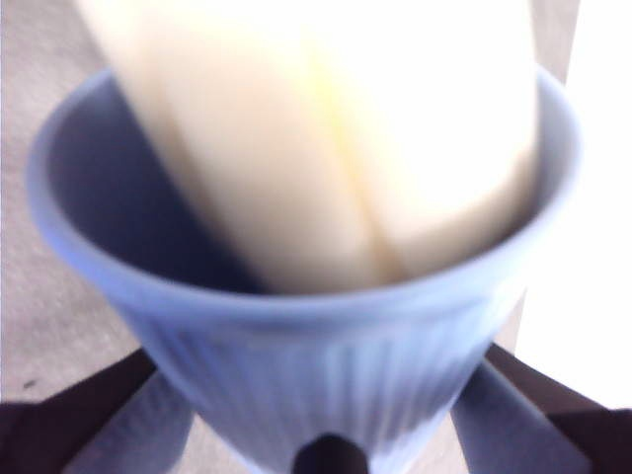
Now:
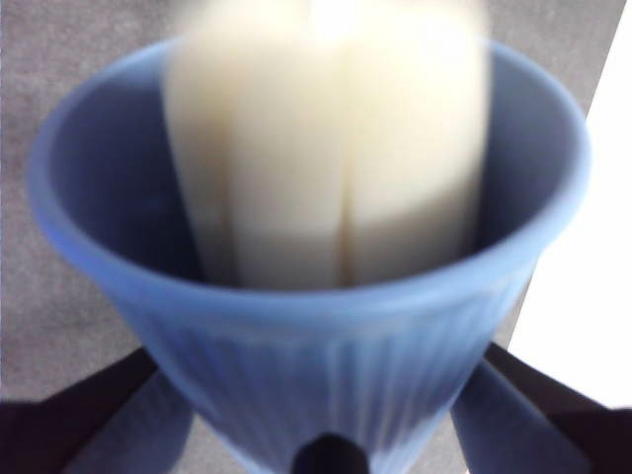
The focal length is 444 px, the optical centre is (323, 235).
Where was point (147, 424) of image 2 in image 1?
on the gripper
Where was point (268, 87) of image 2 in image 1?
out of view
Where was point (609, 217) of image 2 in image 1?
[616, 131]
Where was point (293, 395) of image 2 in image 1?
on the gripper
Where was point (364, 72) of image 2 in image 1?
out of view
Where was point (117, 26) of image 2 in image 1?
out of view
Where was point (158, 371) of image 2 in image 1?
on the gripper
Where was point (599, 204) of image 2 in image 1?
[604, 119]
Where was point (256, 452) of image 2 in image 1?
on the gripper
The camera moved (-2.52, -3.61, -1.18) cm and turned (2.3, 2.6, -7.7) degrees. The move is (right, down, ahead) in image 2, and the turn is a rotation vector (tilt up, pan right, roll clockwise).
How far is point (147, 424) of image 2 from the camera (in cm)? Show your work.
Same point in image 1: it moves with the camera, so can't triangulate
Depth by eye ≈ 5.5 cm
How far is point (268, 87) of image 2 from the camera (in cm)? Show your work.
Same point in image 1: out of view, so can't triangulate
Depth by eye ≈ 10.6 cm
